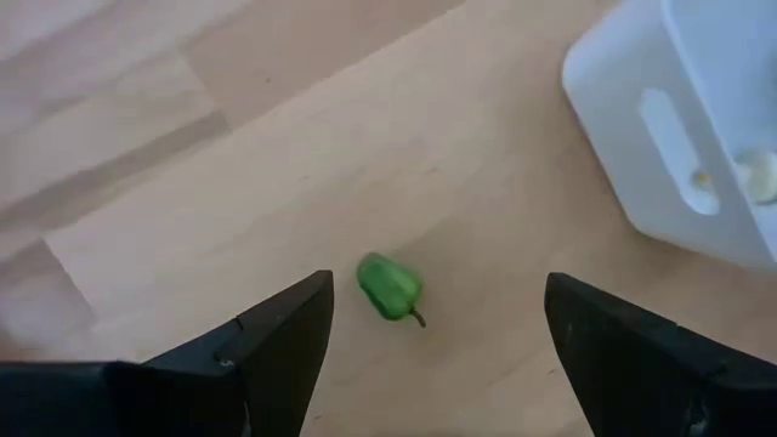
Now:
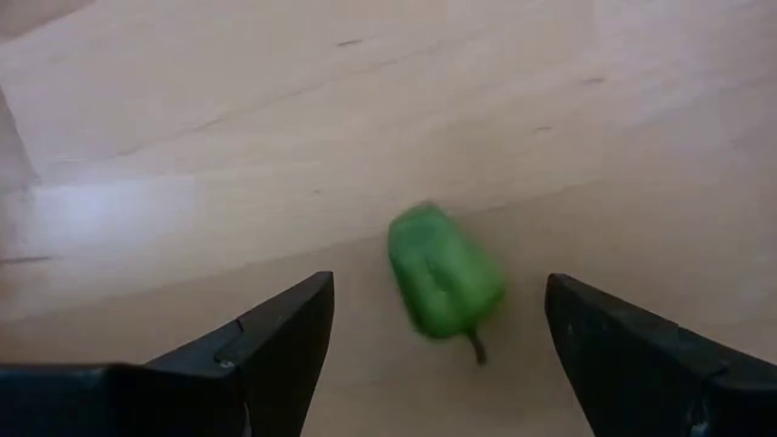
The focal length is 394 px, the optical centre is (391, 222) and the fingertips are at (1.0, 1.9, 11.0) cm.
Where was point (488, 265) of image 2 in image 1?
[412, 273]
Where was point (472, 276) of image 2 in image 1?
[406, 280]
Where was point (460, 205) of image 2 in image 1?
[388, 246]
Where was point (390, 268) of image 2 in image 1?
[363, 291]
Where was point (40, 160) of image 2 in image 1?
[97, 304]
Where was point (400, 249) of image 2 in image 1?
[366, 281]
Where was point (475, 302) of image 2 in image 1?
[410, 295]
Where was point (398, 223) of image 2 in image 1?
[361, 268]
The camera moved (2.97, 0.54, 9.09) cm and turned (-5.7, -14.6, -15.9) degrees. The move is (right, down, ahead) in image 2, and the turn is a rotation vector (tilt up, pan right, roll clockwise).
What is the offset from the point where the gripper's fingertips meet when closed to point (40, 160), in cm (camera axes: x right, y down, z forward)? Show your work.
Same point in image 1: (97, 304)
Lens distortion: small
With the camera's turn undone = (97, 304) rotated by (5.7, 14.6, 15.9) degrees = (227, 197)
Shift in x = 227 - 40 = 187 px
Pixels from centre = 227 - 391 = -164 px
Depth = (focal length * move right - pixels from centre * move ahead) / shift = (394 * 2.97 - (-164) * 9.09) / 187 = (1170.18 - (-1490.76)) / 187 = 2660.94 / 187 = 14.2 cm
Right of the camera ≈ -12.8 cm
Down from the camera ≈ -2.2 cm
Offset = (right, down, depth) - fingertips = (-12.8, -2.2, 14.2) - (1.0, 1.9, 11.0) = (-13.8, -4.1, 3.2) cm
Between the fingers? no
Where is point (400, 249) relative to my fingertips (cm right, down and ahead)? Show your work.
Same point in image 1: (366, 281)
Lens distortion: small
With the camera's turn undone = (366, 281) rotated by (5.7, 14.6, 15.9) degrees = (456, 247)
Shift in x = 456 - 400 = 56 px
Pixels from centre = 456 - 391 = 65 px
Depth = (focal length * move right - pixels from centre * move ahead) / shift = (394 * 2.97 - 65 * 9.09) / 56 = (1170.18 - 590.85) / 56 = 579.33 / 56 = 10.3 cm
Right of the camera = (x - centre x) * depth / focal length = (400 - 391) * 10.3 / 394 = 0.2 cm
Down from the camera = (y - centre y) * depth / focal length = (249 - 222) * 10.3 / 394 = 0.7 cm
Offset = (right, down, depth) - fingertips = (0.2, 0.7, 10.3) - (1.0, 1.9, 11.0) = (-0.8, -1.2, -0.7) cm
Between the fingers? maybe
